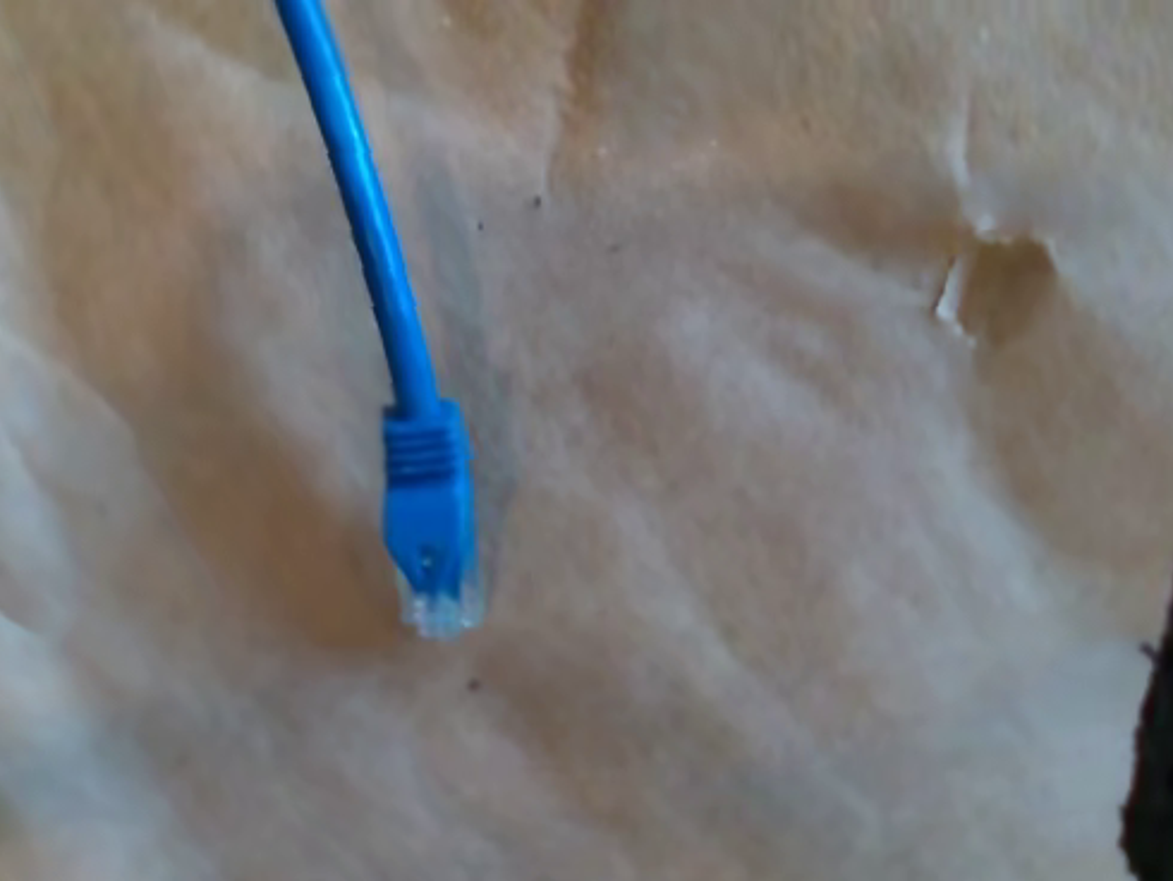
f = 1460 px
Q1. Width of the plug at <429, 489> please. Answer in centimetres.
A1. The real-world width of the plug at <429, 489> is close to 1.3 cm.

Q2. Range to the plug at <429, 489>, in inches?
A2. The estimated depth of the plug at <429, 489> from the camera is 8.3 in.

